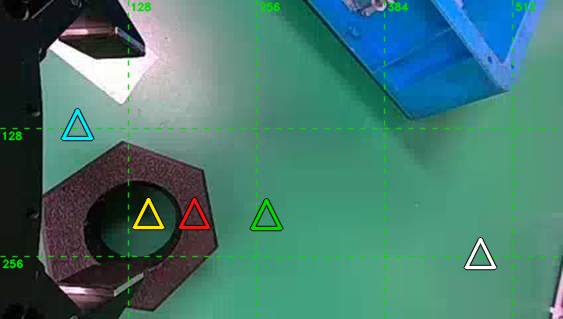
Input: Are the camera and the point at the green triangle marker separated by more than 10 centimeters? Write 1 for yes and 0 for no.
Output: 1
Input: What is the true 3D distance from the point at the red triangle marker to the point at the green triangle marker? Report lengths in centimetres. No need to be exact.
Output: 8 centimeters
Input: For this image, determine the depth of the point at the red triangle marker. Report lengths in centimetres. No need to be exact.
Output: 17 centimeters
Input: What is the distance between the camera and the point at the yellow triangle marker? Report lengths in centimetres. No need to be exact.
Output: 21 centimeters
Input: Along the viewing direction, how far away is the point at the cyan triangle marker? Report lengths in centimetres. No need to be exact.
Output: 20 centimeters
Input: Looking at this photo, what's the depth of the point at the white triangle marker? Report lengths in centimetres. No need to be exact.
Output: 36 centimeters
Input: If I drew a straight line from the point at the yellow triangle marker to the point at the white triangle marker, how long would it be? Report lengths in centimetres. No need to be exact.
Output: 38 centimeters
